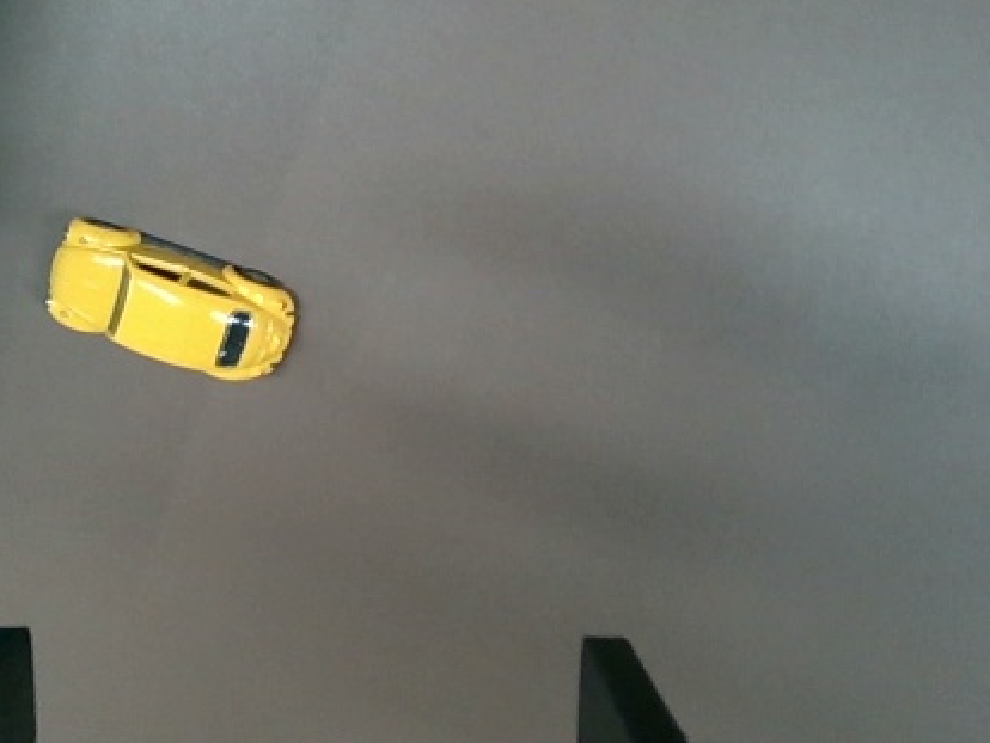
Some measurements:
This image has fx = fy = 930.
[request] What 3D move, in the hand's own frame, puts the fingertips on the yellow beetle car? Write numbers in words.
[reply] left six centimetres, up five centimetres and forward twenty-two centimetres
